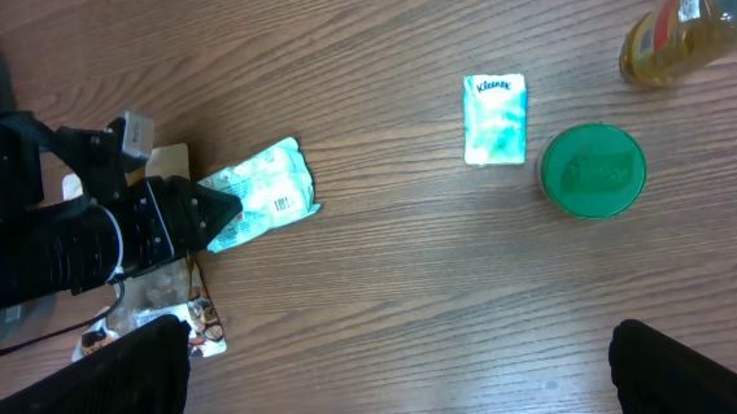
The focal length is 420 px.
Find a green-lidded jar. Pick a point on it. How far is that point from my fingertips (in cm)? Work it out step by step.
Where the fingertips would meet: pixel (409, 339), depth ≈ 9.5 cm
Green-lidded jar: pixel (591, 161), depth ≈ 28.3 cm
Ahead = object depth − fingertip depth = 28.3 − 9.5 = 18.8 cm
Right of the fingertips ≈ 12.2 cm
Down from the fingertips ≈ -5.1 cm
Total distance = √(ahead² + right² + down²) = √(18.8² + 12.2² + (-5.1)²) = 23.0 cm
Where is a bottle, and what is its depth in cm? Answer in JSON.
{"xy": [715, 12], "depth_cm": 21.4}
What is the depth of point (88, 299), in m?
0.491
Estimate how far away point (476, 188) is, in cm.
38.4
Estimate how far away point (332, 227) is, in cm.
41.8
